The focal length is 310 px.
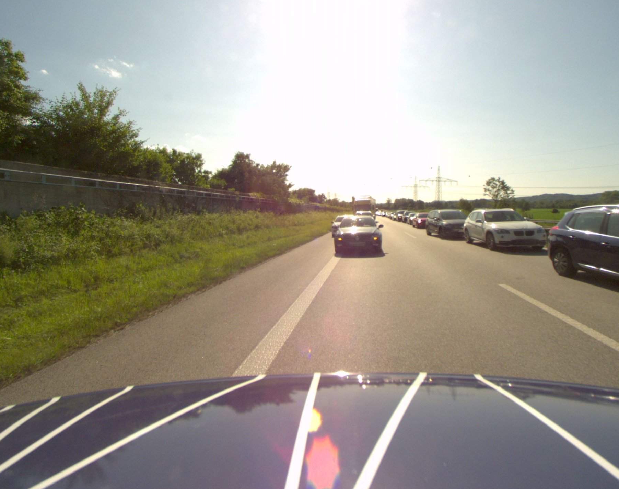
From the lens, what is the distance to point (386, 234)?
23.0 m

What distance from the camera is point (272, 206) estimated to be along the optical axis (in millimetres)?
28343

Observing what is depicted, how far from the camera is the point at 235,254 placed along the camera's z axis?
13.1m

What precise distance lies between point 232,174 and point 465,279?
2397 cm

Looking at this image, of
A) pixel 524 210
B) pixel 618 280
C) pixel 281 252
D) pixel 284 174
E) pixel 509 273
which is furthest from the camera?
pixel 524 210

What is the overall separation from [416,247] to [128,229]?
11302mm

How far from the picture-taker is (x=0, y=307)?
5762 millimetres

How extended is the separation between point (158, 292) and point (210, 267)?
4.17 m

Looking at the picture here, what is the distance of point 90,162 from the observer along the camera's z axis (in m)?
11.3

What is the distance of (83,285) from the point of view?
7372 mm

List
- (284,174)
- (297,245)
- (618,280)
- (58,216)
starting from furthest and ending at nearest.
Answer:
(284,174), (297,245), (58,216), (618,280)

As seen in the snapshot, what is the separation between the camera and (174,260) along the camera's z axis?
1058 cm

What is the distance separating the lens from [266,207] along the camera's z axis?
26.7 metres

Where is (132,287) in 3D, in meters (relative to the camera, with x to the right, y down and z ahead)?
(-4.24, 0.99, 7.77)

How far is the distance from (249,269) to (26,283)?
5162 mm

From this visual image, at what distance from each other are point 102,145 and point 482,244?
16.6 m

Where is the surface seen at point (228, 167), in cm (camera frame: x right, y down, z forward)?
(-736, -707, 2819)

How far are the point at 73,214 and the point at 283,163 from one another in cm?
2665

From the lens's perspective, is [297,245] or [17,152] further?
[297,245]

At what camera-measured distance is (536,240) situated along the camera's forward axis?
34.5ft

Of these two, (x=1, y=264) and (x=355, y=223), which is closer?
(x=1, y=264)

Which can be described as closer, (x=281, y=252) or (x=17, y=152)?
(x=17, y=152)

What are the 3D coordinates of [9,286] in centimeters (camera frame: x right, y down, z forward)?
(-580, 77, 631)
